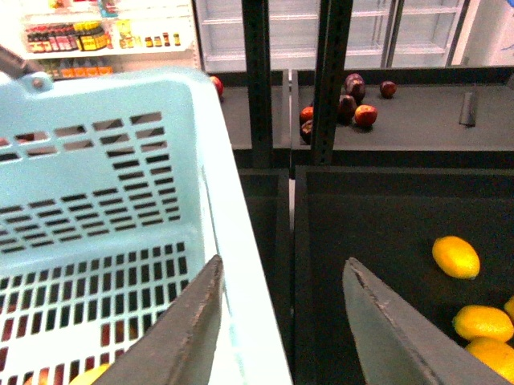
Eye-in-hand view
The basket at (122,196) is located 27.0 centimeters from the end effector's fingertips.
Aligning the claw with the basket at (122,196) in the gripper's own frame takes 14.7 centimeters left and 9.4 centimeters down.
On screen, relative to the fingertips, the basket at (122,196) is higher.
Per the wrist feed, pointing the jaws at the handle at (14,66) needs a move up.
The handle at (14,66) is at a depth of 22.1 centimeters.
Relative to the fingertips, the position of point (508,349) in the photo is lower.
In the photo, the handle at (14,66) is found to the left of the gripper.
